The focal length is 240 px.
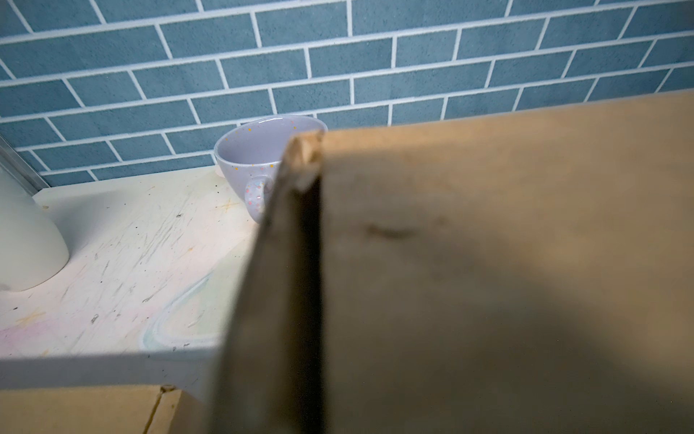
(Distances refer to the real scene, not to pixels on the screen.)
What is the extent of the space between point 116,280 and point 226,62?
11.78 inches

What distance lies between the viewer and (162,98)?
37.1 centimetres

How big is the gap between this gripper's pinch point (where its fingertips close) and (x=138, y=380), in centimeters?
16.8

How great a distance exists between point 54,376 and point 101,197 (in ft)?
0.911

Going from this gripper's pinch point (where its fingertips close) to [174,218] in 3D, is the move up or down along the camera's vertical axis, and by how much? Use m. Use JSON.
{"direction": "up", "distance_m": 0.073}

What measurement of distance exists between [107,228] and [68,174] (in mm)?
243

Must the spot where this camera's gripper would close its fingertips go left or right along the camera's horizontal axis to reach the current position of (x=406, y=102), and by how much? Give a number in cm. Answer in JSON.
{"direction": "right", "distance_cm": 11.5}

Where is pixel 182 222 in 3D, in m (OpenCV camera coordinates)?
(-0.193, -0.017, 0.303)

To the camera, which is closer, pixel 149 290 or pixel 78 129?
pixel 149 290

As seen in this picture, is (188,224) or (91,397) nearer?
(91,397)

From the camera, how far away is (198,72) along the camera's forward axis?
35.4cm

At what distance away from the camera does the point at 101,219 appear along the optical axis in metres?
0.324

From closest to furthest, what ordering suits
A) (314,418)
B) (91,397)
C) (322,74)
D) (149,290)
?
(314,418)
(91,397)
(149,290)
(322,74)

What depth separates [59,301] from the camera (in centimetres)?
23.2

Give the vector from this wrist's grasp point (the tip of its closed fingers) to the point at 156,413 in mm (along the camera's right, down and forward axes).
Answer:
(-81, 24, 16)

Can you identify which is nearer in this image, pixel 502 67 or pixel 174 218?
pixel 174 218

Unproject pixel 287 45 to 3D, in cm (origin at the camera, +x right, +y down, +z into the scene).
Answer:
(-7.1, -25.2, 34.2)

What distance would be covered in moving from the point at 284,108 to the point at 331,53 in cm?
10.4

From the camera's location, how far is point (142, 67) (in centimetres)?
34.5

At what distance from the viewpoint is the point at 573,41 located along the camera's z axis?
0.367 metres

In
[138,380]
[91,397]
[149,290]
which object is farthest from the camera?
[149,290]

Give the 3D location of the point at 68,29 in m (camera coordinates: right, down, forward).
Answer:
(-0.343, -0.250, 0.313)

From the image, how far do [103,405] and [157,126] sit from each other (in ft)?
1.357

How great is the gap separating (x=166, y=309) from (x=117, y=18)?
357mm

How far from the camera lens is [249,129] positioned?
0.957 feet

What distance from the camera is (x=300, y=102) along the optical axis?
0.391m

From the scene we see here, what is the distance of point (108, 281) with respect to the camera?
0.244 meters
